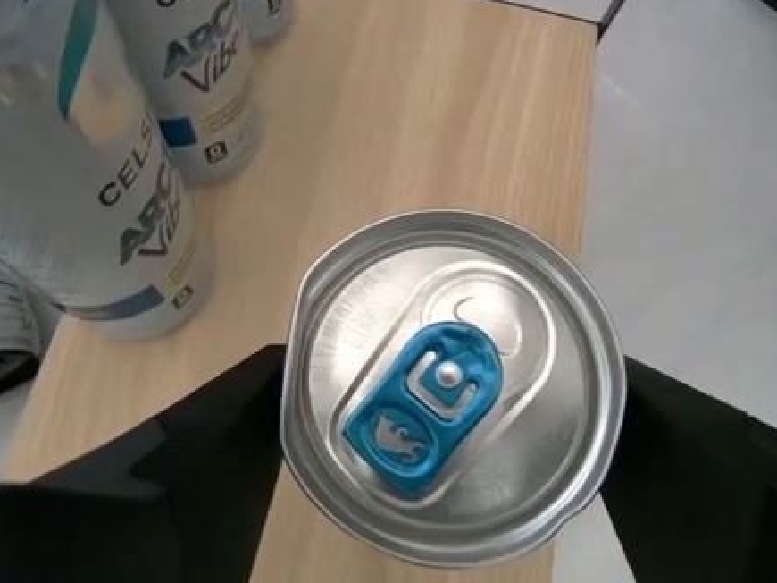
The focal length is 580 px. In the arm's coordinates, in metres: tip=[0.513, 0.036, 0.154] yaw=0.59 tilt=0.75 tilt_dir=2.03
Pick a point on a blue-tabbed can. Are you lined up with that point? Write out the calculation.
Blue-tabbed can: at (452, 387)
Where the gripper would land if lowered straight down: (424, 367)
Error right in the picture ≈ -0.001 m
Error up in the picture ≈ -0.008 m
Picture right, in the arm's axes = (cos(yaw), sin(yaw)) = (cos(0.59), sin(0.59)) = (0.831, 0.556)
Picture up, in the arm's axes = (-sin(yaw), cos(yaw)) = (-0.556, 0.831)
Move = error right × picture right + error up × picture up = -0.001 × (0.831, 0.556) + (-0.008) × (-0.556, 0.831) = (0.004, -0.007) m
Goal = tip + move = (0.513, 0.036) + (0.004, -0.007) = (0.517, 0.029) m
Distance to move = √(0.004² + (-0.007)²) = 0.008 m
Lined up (within 0.02 m)? 0.008 < 0.02, so yes
